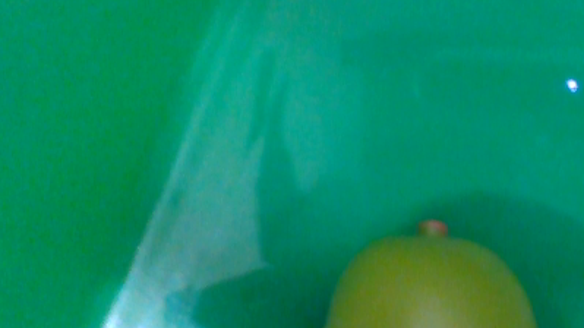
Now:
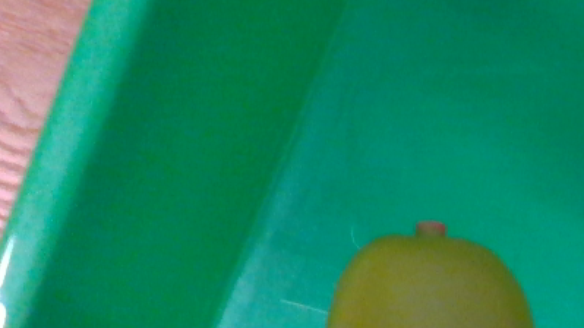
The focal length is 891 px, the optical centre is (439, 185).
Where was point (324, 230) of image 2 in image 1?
[282, 220]
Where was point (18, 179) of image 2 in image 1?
out of view
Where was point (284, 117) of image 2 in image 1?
out of view
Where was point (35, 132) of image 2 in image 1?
out of view
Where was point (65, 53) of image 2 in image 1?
out of view
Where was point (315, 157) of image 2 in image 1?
[264, 69]
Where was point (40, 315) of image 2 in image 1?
out of view
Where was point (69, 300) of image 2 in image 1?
out of view
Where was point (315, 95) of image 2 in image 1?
out of view
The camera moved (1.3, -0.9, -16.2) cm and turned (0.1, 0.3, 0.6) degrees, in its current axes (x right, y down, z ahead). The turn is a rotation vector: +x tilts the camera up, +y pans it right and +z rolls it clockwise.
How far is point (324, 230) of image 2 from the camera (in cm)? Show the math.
Same point in image 1: (282, 220)
Lens distortion: small
With the camera's turn undone = (282, 220) rotated by (-0.1, -0.3, -0.6) degrees = (278, 223)
Shift in x = 278 - 324 = -46 px
Pixels from centre = 278 - 439 = -161 px
Depth = (focal length × move right - pixels from centre × move ahead) / shift = (891 × 1.3 - (-161) × (-16.2)) / (-46) = (1158.3 - 2608.2) / (-46) = -1449.9 / (-46) = 31.5 cm
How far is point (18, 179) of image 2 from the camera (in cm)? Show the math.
Same point in image 1: out of view, so can't triangulate
Depth by eye ≈ 32.1 cm
